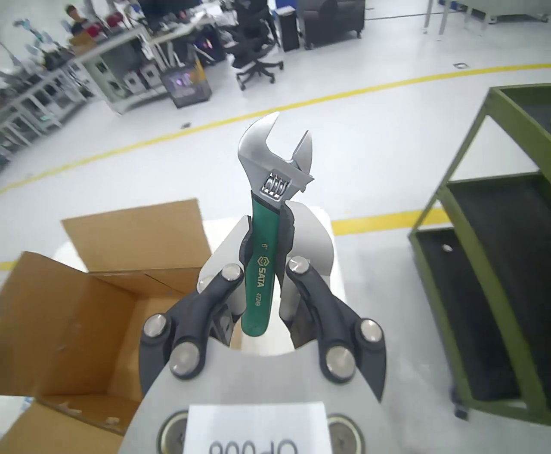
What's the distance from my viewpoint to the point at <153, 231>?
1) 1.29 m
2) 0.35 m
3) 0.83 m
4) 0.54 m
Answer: 2)
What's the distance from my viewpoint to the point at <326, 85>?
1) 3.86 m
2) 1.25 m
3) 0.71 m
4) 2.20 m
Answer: 4)
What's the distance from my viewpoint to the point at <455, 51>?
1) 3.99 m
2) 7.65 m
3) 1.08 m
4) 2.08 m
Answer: 4)
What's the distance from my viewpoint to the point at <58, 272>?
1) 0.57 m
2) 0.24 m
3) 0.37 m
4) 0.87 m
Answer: 3)
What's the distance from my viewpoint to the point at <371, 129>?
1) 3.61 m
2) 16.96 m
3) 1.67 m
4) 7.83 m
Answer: 3)
